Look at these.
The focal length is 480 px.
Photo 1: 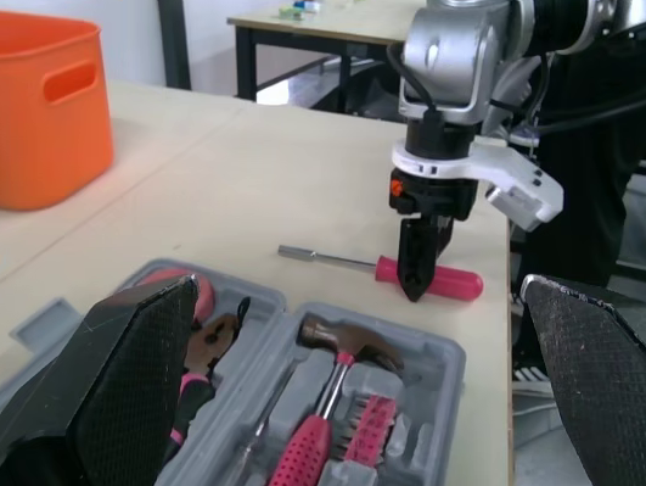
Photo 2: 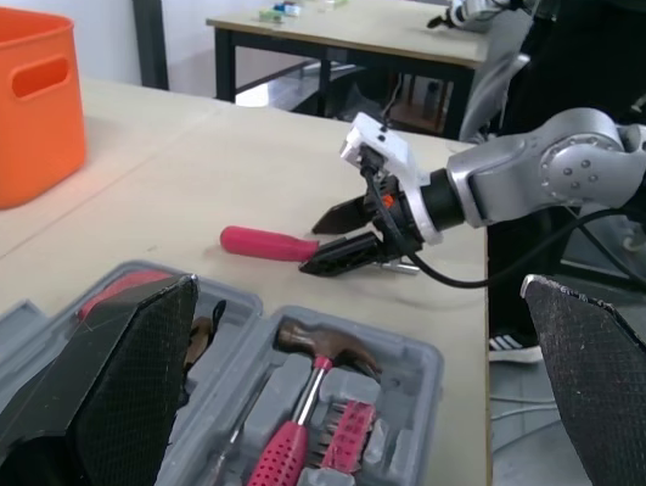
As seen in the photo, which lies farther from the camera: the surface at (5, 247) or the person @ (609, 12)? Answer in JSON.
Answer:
{"value": "person @ (609, 12)"}
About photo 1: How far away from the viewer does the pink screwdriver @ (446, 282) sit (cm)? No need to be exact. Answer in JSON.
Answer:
{"value_cm": 38}
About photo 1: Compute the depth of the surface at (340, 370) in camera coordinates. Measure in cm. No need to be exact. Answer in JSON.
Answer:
{"value_cm": 30}
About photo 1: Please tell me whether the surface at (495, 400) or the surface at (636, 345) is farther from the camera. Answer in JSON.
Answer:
{"value": "surface at (495, 400)"}
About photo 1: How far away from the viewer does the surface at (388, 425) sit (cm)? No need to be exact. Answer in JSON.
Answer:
{"value_cm": 26}
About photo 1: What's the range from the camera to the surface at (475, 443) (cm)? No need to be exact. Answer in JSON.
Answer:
{"value_cm": 28}
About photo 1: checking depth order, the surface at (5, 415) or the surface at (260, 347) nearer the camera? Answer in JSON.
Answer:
{"value": "surface at (5, 415)"}
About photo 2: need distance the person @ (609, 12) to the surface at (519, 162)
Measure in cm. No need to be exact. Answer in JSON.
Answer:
{"value_cm": 75}
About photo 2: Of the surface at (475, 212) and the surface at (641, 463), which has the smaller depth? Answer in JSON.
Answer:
{"value": "surface at (641, 463)"}
